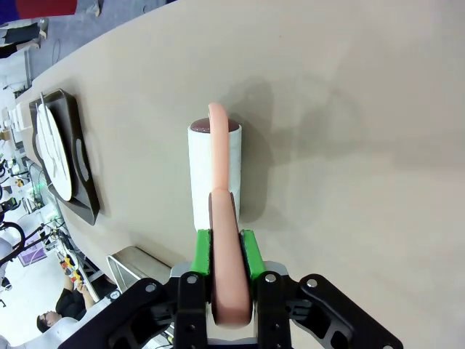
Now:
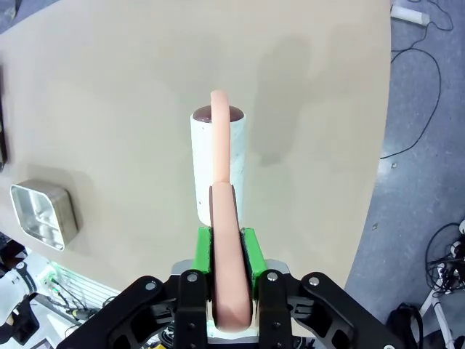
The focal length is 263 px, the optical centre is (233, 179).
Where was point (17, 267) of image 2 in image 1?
[110, 296]
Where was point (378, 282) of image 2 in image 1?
out of view
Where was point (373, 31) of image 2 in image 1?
out of view
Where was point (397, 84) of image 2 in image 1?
out of view
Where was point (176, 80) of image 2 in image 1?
[405, 209]
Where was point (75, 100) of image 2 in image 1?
hidden
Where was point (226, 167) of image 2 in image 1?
moved
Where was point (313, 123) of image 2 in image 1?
out of view
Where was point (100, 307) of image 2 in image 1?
hidden
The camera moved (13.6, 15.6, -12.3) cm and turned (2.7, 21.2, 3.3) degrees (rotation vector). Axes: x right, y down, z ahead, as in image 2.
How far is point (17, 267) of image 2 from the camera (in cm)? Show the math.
Same point in image 1: (110, 296)
Lens distortion: too large to triangulate
Depth by eye ≈ 69.2 cm
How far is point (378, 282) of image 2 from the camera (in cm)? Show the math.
Same point in image 1: out of view, so can't triangulate
Depth by eye ≈ 129.3 cm
